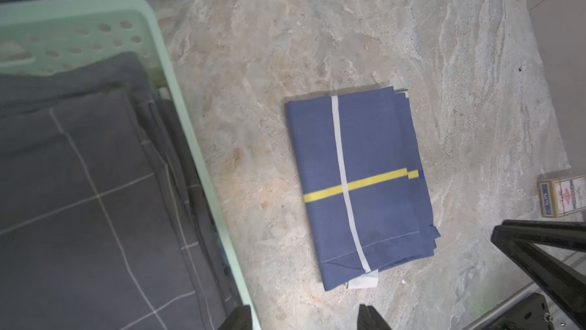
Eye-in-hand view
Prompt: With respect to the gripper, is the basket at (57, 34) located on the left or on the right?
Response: left

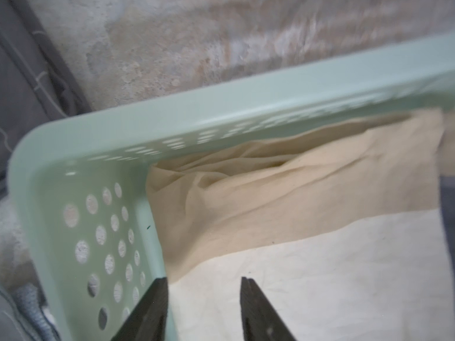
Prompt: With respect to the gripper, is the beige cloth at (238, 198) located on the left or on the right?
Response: right

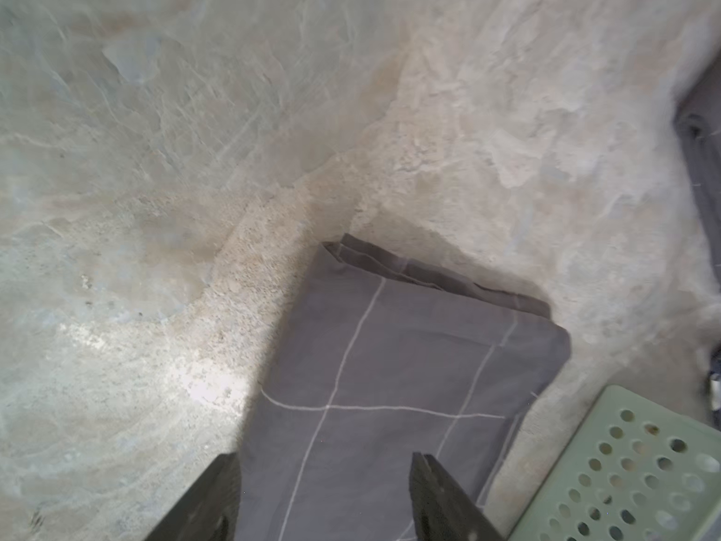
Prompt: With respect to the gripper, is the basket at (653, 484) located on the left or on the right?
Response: right

